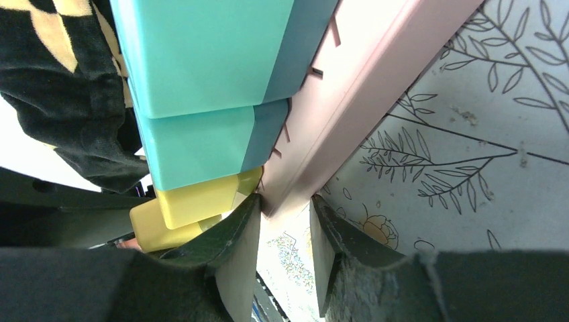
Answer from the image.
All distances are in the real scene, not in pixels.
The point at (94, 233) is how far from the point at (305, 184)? approx. 12.7 centimetres
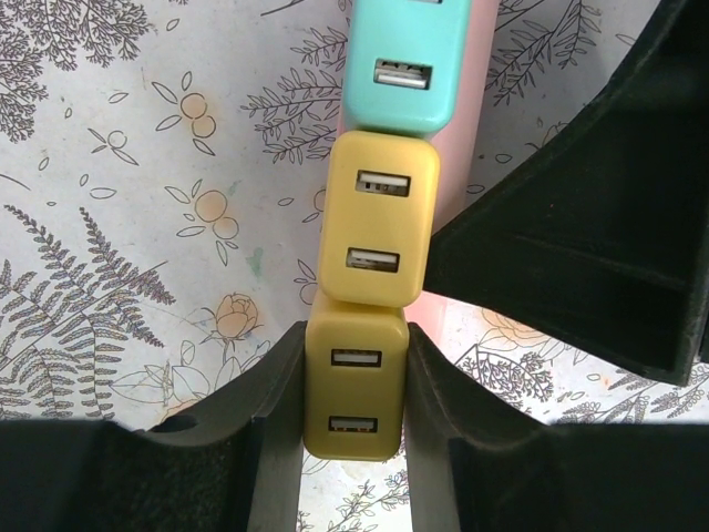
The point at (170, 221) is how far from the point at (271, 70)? approx. 6.8 centimetres
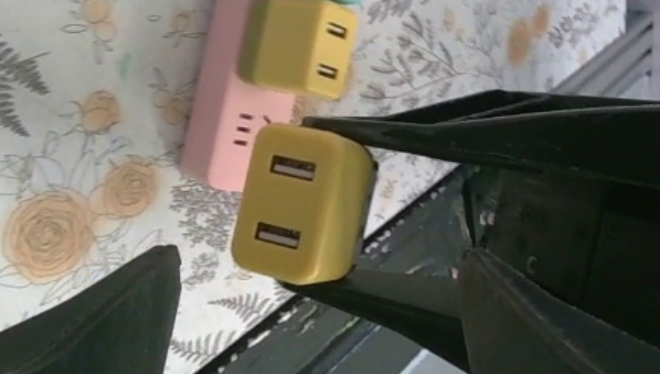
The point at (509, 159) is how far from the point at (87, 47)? approx. 18.8 centimetres
